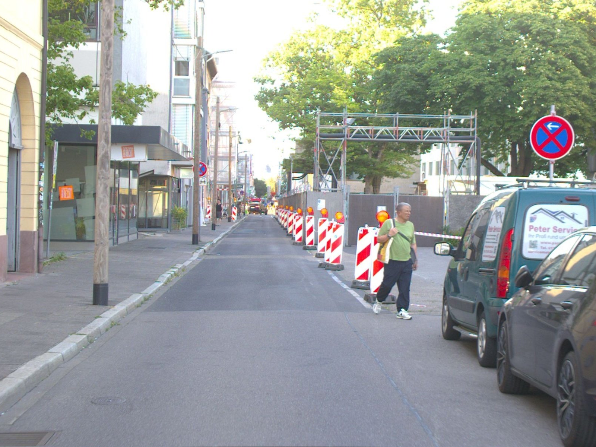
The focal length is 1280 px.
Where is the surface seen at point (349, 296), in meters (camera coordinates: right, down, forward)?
(0.87, 1.24, 21.77)

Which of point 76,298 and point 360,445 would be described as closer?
point 360,445

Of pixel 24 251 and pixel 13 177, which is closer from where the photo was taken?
pixel 13 177

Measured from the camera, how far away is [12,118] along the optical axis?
21496mm

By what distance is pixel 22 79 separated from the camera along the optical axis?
72.8 ft

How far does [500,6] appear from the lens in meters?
75.8

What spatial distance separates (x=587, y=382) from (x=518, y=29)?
214 ft

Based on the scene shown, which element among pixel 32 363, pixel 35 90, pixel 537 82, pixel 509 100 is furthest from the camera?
pixel 509 100

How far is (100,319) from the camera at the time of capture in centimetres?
1617

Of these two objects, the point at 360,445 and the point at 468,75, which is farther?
the point at 468,75

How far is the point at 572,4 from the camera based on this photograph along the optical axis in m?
73.5

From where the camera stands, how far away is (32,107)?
2441 centimetres

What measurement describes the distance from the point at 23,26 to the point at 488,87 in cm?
5265

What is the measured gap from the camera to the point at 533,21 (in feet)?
237

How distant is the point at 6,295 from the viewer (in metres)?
18.8

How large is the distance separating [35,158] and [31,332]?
1096cm

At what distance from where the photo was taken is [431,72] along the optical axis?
73776 mm

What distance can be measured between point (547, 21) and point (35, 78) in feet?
171

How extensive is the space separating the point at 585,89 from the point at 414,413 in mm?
61459

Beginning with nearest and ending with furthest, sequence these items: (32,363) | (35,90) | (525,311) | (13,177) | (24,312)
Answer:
(525,311)
(32,363)
(24,312)
(13,177)
(35,90)

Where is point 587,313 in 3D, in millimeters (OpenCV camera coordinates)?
(1880, 583, 8330)

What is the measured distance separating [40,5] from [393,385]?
14.8 m

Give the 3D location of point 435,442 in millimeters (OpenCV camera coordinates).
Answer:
(904, 1428, 8405)
